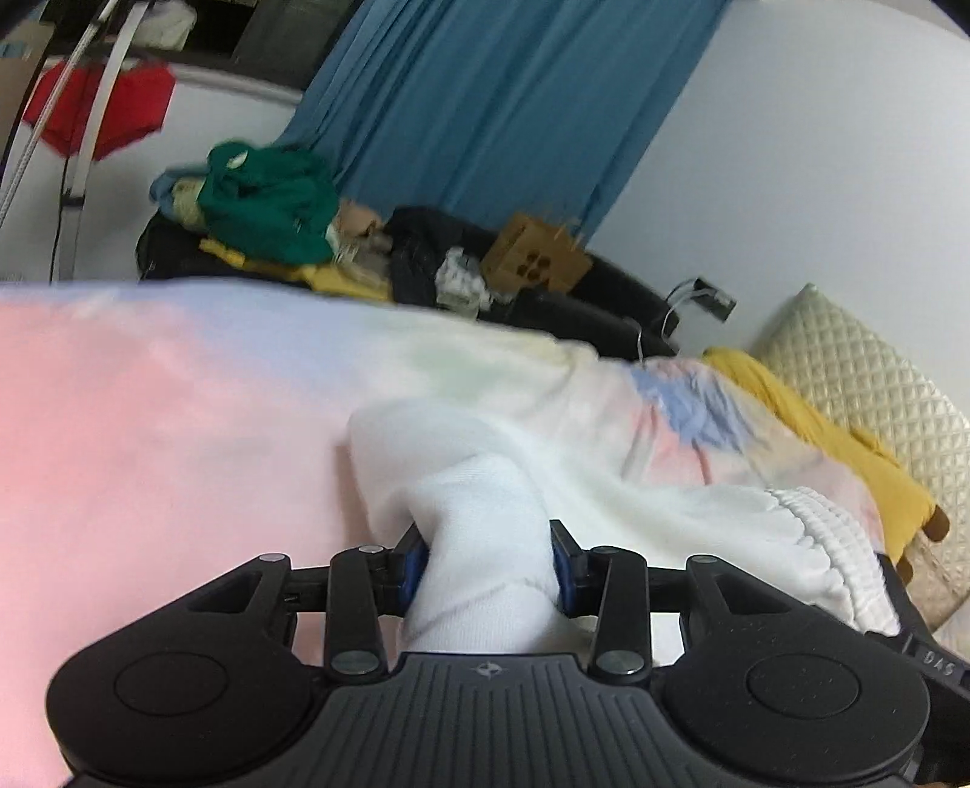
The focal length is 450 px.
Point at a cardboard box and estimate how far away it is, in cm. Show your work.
Position in the image: (540, 260)
Edges: (496, 238), (573, 288)
Apparent size = sqrt((573 - 496)^2 + (288 - 238)^2) = 92 px
Actual size: about 35.7 cm
Depth = focal length * actual size / apparent size = 450 * 35.7 / 92 = 174.6 cm
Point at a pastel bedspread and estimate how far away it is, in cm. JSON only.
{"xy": [152, 424], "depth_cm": 22.7}
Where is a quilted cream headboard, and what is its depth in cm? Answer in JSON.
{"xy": [849, 370], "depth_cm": 108.5}
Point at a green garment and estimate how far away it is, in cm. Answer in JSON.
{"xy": [267, 206], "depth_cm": 94.8}
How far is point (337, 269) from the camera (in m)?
1.11
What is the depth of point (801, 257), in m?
1.25
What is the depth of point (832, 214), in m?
1.14
